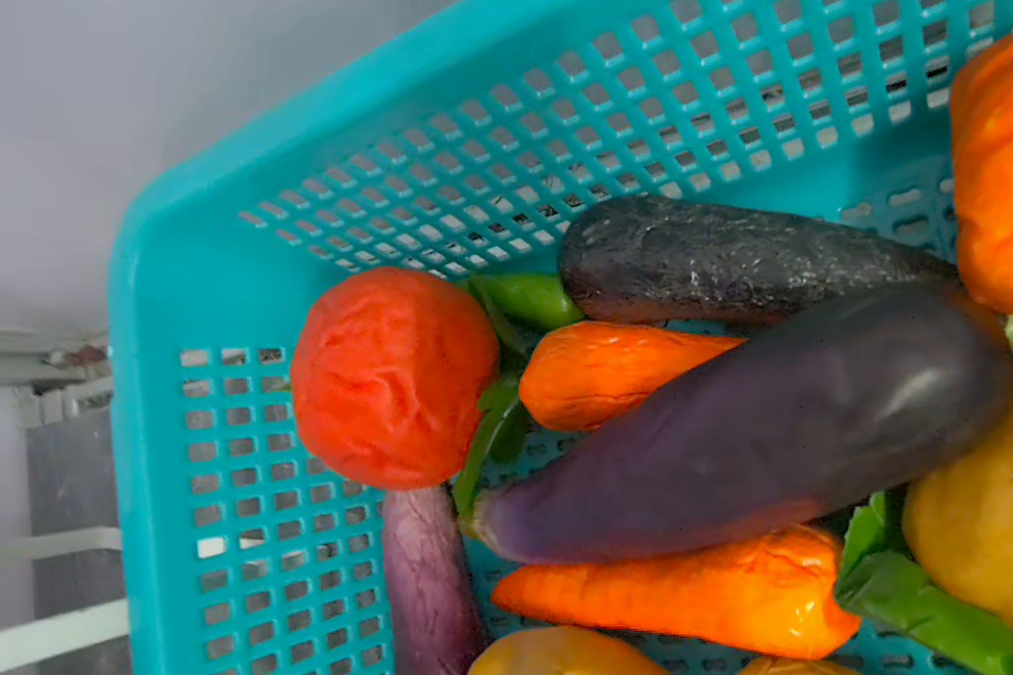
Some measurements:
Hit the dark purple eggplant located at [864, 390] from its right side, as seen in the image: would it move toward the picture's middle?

Yes.

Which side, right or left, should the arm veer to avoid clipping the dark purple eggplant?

Left.

